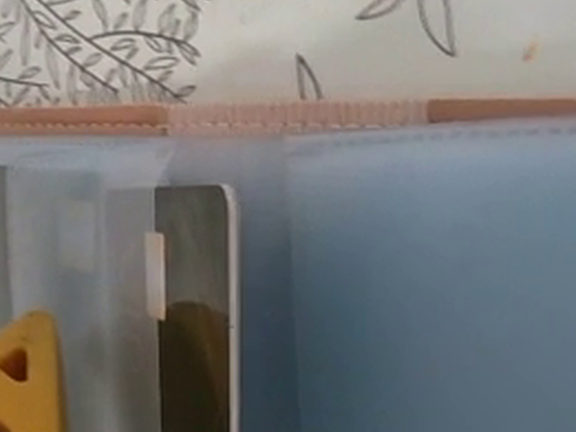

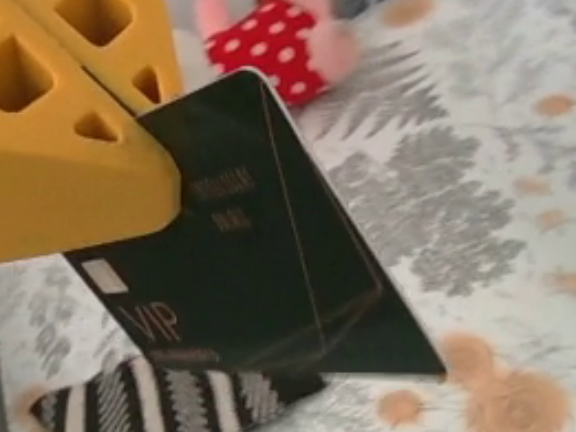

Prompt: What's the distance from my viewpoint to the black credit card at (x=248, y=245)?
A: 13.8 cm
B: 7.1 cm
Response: A

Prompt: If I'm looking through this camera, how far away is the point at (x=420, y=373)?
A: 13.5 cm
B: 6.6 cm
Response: A

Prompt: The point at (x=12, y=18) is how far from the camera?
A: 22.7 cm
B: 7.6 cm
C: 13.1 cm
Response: C

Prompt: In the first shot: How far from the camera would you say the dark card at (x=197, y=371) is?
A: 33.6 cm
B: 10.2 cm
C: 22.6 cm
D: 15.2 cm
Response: B

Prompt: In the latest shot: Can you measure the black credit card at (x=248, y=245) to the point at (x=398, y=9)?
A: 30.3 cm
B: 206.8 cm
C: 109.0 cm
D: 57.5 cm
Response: D

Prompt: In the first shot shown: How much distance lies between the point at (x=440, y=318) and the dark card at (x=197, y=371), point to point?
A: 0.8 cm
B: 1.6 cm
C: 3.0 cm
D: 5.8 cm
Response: C

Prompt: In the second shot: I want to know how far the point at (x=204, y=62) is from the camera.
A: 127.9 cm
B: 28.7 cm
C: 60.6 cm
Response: C

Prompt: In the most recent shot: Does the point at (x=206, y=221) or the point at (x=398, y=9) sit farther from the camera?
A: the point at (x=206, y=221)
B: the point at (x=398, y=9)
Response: B

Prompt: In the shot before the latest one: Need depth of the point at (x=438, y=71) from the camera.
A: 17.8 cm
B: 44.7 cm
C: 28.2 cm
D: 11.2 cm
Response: D

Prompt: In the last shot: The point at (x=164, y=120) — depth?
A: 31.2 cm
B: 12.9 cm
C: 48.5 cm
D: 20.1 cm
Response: B

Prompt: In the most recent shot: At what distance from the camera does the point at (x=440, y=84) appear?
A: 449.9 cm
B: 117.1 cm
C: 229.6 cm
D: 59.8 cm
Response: D

